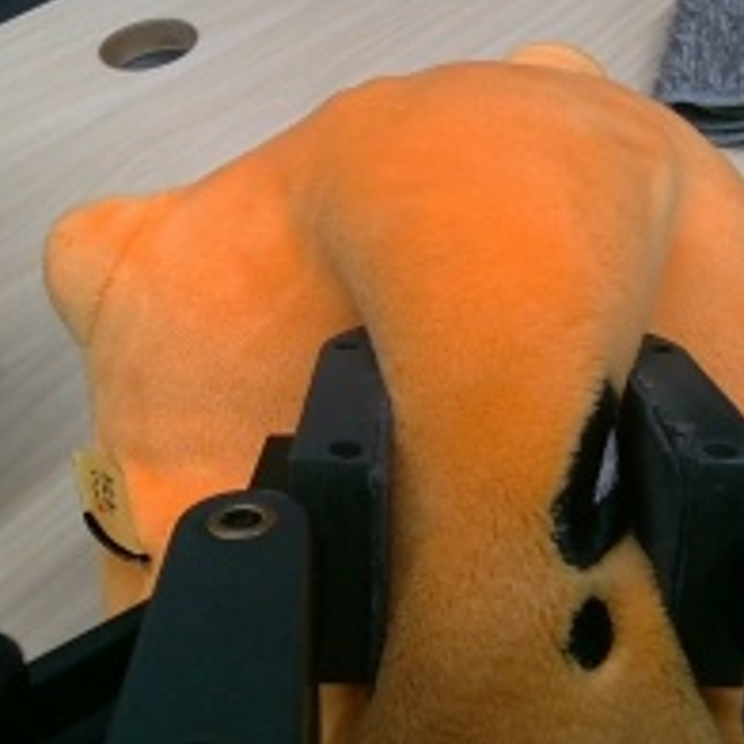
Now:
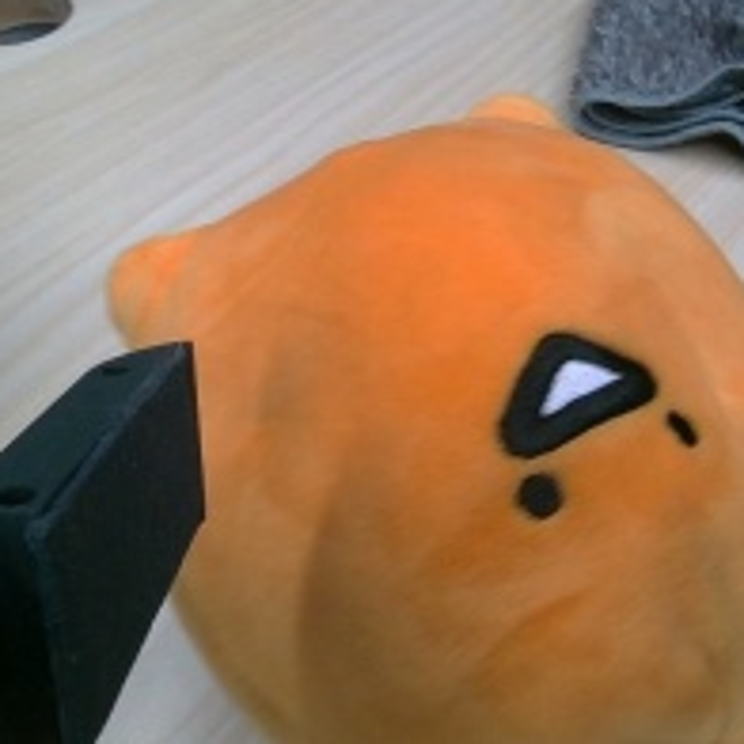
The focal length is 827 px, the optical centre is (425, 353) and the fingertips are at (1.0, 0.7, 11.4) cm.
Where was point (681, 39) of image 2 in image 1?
out of view
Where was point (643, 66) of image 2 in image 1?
[720, 68]
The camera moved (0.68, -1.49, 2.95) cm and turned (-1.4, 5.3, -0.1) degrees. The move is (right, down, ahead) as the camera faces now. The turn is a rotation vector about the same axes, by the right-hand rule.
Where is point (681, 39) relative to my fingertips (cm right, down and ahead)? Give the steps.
In image 1: out of view, so can't triangulate
Estimated depth ≈ 32.0 cm
Right of the camera = (x - centre x) * depth / focal length = (681 - 425) * 32.0 / 827 = 9.9 cm
Down from the camera = (y - centre y) * depth / focal length = (39 - 353) * 32.0 / 827 = -12.1 cm
From the fingertips = (right, down, depth) - fingertips = (9.9, -12.1, 32.0) - (1.0, 0.7, 11.4) = (8.9, -12.8, 20.6) cm
Is that point where the fingertips would close? no
